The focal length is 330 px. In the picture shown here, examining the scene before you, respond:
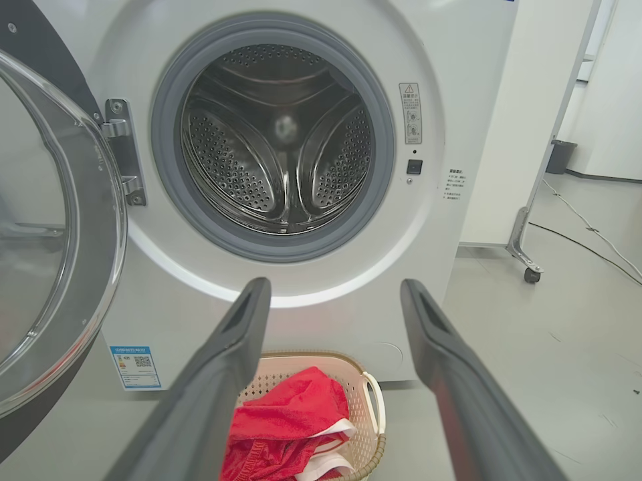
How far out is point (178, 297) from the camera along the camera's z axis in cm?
54.5

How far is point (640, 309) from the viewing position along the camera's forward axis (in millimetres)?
1027

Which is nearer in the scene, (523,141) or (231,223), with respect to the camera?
(231,223)

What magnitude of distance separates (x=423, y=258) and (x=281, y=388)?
1.075ft

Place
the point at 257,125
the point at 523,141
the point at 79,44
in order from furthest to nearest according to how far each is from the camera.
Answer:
the point at 523,141, the point at 257,125, the point at 79,44

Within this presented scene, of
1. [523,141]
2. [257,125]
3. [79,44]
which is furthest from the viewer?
[523,141]

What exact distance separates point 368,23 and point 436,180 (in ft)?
0.745

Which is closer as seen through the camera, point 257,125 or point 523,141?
point 257,125

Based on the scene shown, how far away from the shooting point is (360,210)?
521mm

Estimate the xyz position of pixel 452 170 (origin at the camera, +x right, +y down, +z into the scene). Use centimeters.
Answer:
(19.7, -10.6, 48.0)

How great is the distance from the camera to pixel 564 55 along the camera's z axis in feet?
3.269

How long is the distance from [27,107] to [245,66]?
278 millimetres

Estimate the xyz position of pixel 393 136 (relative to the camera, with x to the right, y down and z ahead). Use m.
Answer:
(0.105, -0.150, 0.471)

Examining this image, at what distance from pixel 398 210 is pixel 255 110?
27.6 centimetres

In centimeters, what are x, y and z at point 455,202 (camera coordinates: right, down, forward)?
(21.2, -6.1, 50.4)

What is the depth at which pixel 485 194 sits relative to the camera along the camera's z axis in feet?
4.002

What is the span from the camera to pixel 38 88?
288mm

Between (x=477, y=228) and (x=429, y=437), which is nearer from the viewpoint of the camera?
(x=429, y=437)

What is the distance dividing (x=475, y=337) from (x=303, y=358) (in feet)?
1.864

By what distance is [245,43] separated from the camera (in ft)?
1.371

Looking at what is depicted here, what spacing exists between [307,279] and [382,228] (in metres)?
0.153

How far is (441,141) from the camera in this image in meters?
0.466

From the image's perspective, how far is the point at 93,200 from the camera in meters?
0.328
